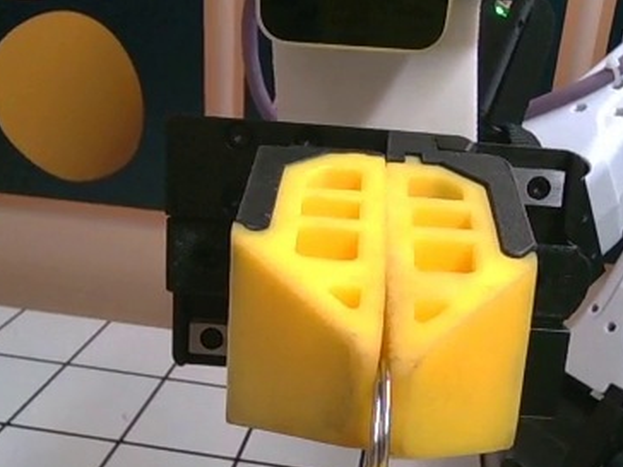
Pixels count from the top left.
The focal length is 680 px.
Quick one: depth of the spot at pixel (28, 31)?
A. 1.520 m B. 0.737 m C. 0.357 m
B. 0.737 m

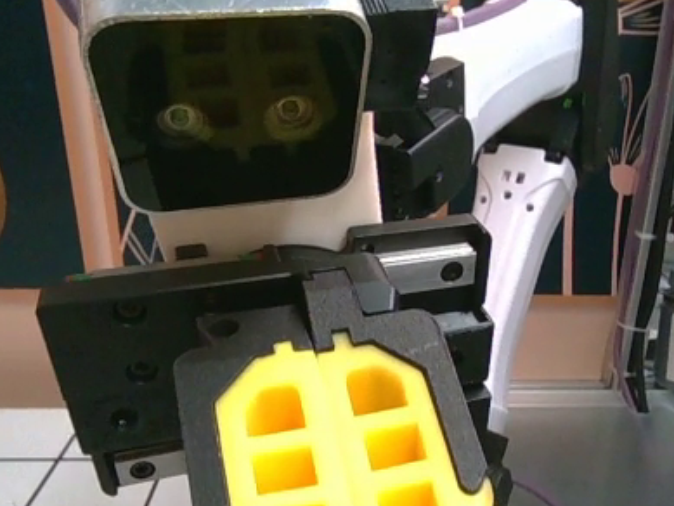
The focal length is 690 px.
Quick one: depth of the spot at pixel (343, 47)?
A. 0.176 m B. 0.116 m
B. 0.116 m

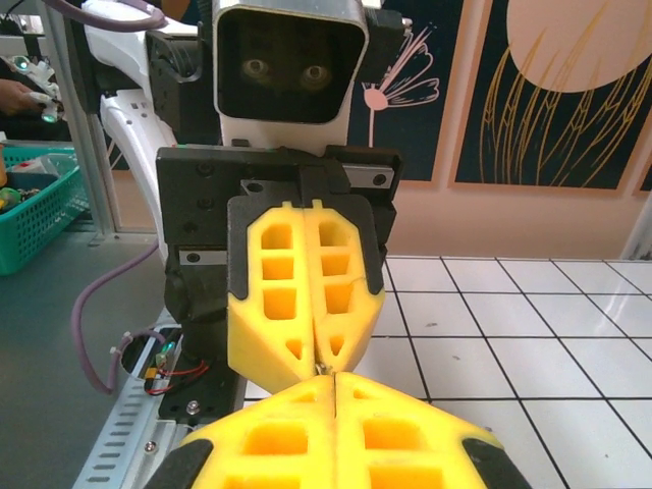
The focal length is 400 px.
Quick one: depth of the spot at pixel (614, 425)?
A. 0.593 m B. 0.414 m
B. 0.414 m

